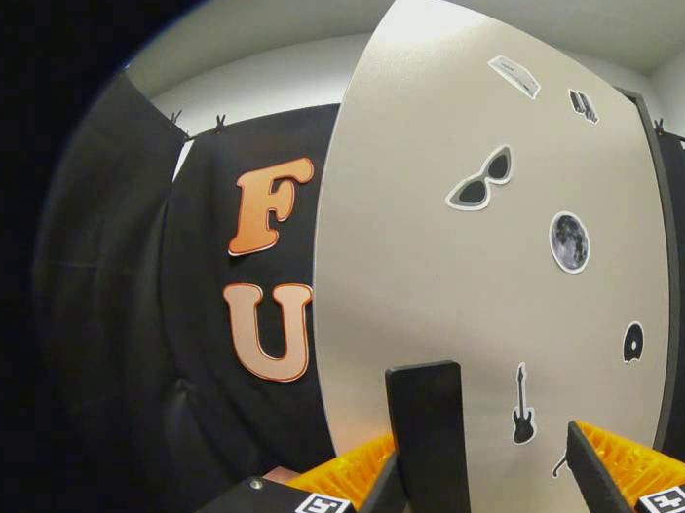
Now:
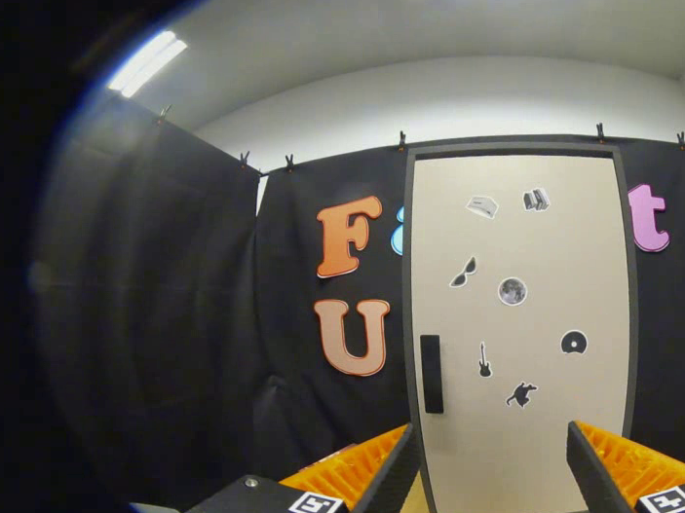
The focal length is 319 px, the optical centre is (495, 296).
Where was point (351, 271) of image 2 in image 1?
[268, 247]
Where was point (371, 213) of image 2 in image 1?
[300, 177]
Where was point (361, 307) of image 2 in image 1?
[278, 293]
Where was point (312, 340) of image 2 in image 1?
[221, 334]
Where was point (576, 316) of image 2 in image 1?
[627, 288]
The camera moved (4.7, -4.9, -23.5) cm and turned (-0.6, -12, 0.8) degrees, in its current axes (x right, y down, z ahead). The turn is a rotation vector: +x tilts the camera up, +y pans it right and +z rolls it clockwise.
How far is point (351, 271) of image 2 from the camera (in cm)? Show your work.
Same point in image 1: (268, 247)
Lens distortion: too large to triangulate
Depth by eye ≈ 100.6 cm
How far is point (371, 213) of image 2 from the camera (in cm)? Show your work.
Same point in image 1: (300, 177)
Lens distortion: too large to triangulate
Depth by eye ≈ 101.4 cm
